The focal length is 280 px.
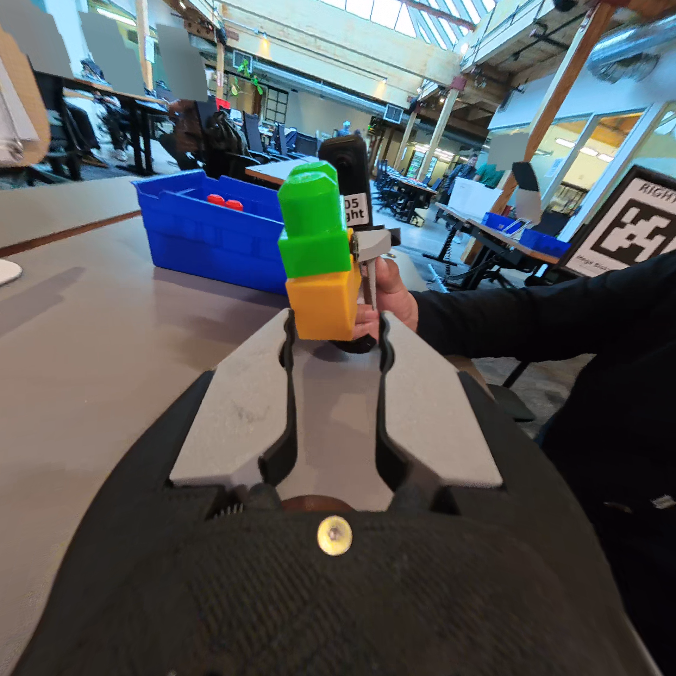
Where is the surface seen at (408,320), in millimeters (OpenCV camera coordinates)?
(80, -20, 319)

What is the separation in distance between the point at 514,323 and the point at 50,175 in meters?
3.495

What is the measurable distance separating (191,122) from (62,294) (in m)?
3.641

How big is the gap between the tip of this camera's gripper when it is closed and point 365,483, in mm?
136

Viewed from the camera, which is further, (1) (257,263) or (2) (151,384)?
(1) (257,263)

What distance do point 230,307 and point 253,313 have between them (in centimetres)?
2.8

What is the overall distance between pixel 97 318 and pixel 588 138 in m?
6.282

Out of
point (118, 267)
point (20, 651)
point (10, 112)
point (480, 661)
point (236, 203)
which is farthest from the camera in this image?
point (236, 203)

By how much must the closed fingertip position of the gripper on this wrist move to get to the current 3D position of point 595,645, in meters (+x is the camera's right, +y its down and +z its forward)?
(0.037, 0.058, -0.112)

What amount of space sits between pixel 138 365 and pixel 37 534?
0.418ft

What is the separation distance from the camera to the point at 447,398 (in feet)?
0.272

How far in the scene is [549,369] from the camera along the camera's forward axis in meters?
2.277

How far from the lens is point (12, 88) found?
246 millimetres

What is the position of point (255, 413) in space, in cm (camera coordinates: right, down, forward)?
(-2.3, 2.1, 7.8)

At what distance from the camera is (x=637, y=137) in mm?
3498

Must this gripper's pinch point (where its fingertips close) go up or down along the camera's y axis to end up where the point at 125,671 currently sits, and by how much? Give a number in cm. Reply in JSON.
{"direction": "down", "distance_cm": 5.8}

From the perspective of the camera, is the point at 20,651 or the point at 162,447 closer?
the point at 162,447

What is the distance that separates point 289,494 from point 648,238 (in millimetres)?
1149

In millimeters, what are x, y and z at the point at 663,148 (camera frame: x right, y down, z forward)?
(4038, -2350, 3515)

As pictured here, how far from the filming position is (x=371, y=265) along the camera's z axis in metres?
0.198

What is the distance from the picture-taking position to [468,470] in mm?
64

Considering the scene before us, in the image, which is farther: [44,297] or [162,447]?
[44,297]

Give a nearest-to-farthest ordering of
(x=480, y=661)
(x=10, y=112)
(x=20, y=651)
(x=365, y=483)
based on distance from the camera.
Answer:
(x=480, y=661), (x=20, y=651), (x=365, y=483), (x=10, y=112)

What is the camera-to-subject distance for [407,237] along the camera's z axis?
487.1 cm

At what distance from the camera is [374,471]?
220 millimetres

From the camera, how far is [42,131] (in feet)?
0.911

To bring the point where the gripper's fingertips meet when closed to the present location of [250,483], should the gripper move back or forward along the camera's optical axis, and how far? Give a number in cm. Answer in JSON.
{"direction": "back", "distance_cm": 8.7}
